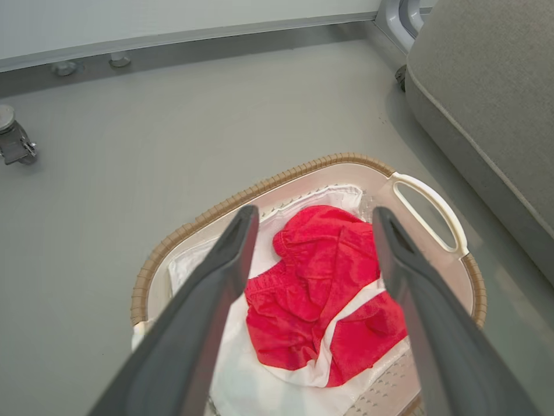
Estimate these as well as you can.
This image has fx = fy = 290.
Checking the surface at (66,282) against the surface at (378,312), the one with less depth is the surface at (378,312).
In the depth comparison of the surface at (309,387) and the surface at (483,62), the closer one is the surface at (309,387).
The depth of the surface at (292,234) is 33.5 centimetres.
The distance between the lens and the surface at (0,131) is 39.7 centimetres.
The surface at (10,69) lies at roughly 44.7 centimetres from the camera.
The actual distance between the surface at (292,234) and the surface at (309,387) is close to 15.8 centimetres.
